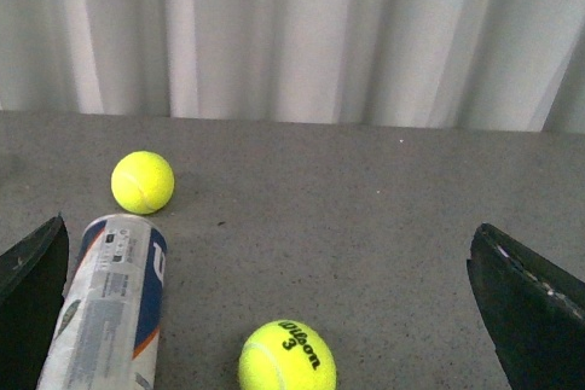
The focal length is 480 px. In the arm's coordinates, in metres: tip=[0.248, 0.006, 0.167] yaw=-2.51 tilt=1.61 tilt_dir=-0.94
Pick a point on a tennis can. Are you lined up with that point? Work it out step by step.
Tennis can: pixel (110, 324)
Spot straight below the gripper: below the image
Gap right in the image ≈ -0.084 m
Gap up in the image ≈ 0.136 m
Image right, in the arm's axes = (cos(yaw), sin(yaw)) = (cos(-2.51), sin(-2.51)) = (-0.807, -0.590)
Image up, in the arm's axes = (-sin(yaw), cos(yaw)) = (0.590, -0.807)
Move = gap right * image right + gap up * image up = -0.084 * (-0.807, -0.590) + 0.136 * (0.590, -0.807) = (0.148, -0.060) m
Goal = tip + move = (0.248, 0.006) + (0.148, -0.060) = (0.396, -0.054) m
Distance to move = sqrt(0.148^2 + (-0.060)^2) = 0.160 m
Lined up (within 0.02 m)? 0.160 >= 0.02, so no
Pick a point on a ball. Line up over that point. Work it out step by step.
Ball: pixel (288, 365)
Spot straight below the gripper: below the image
Gap right in the image ≈ 0.031 m
Gap up in the image ≈ 0.124 m
Image right, in the arm's axes = (cos(yaw), sin(yaw)) = (cos(-2.51), sin(-2.51)) = (-0.807, -0.590)
Image up, in the arm's axes = (-sin(yaw), cos(yaw)) = (0.590, -0.807)
Move = gap right * image right + gap up * image up = 0.031 * (-0.807, -0.590) + 0.124 * (0.590, -0.807) = (0.048, -0.118) m
Goal = tip + move = (0.248, 0.006) + (0.048, -0.118) = (0.296, -0.112) m
Distance to move = sqrt(0.048^2 + (-0.118)^2) = 0.127 m
Lined up before moving (within 0.02 m)? 0.127 >= 0.02, so no
